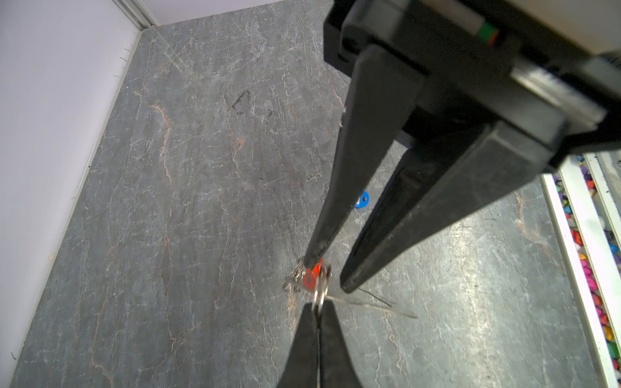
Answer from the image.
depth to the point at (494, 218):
25.4 centimetres.
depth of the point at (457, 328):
22.9 centimetres.
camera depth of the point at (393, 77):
6.5 centimetres.
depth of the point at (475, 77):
6.3 centimetres.
